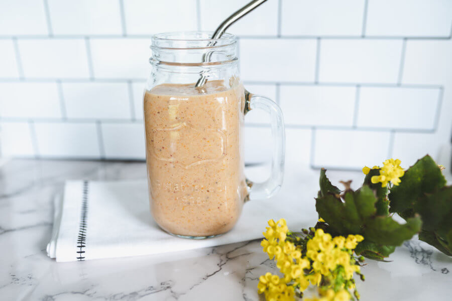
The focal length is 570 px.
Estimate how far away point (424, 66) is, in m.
0.481
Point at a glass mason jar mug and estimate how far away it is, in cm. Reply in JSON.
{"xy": [201, 136], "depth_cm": 37.6}
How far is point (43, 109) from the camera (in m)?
0.539
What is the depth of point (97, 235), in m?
0.410
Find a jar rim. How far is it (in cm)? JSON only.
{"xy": [191, 40], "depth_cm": 37.0}
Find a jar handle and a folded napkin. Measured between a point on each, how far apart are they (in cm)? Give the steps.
Jar handle: pixel (277, 146), depth ≈ 41.4 cm
Folded napkin: pixel (135, 224), depth ≈ 42.7 cm
Difference across the image ≈ 12.0 cm
Depth difference = 42.7 − 41.4 = 1.3 cm
Distance = √(difference across the image² + depth difference²) = √(12.0² + 1.3²) = 12.1 cm
